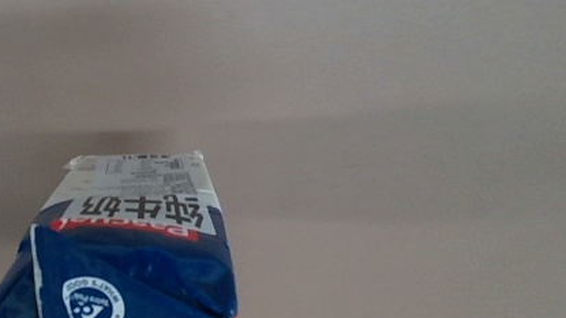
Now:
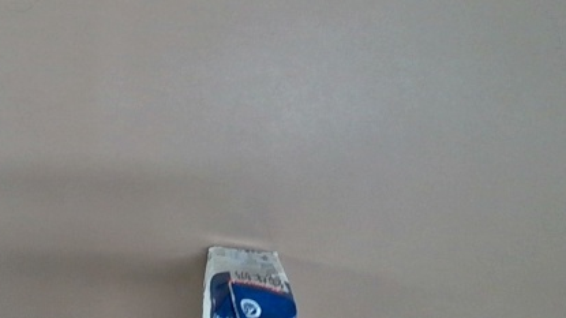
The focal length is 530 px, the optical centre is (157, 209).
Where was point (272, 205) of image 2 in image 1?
[300, 107]
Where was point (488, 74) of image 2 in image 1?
out of view
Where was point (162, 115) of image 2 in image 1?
out of view
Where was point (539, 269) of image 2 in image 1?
out of view
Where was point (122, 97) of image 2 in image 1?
out of view
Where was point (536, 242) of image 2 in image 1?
out of view
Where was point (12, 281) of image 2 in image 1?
out of view
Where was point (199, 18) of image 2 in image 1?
out of view
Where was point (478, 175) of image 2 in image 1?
out of view
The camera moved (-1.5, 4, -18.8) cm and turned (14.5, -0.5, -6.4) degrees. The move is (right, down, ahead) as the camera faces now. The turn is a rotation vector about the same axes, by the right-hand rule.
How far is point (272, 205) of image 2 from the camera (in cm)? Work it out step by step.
Match in image 1: (300, 107)
Lens distortion: small
Without the rotation = (300, 107) rotated by (-14.5, 0.5, 6.4) degrees = (306, 259)
Disparity in y = 259 - 205 = 54 px
Pixels from centre = 259 - 209 = 50 px
Depth = (focal length × move down - pixels from centre × move ahead) / disparity = (530 × 4 - 50 × (-18.8)) / 54 = (2120 - (-940)) / 54 = 3060 / 54 = 56.7 cm
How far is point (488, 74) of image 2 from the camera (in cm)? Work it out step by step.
Match in image 1: out of view, so can't triangulate
Estimated depth ≈ 53.4 cm
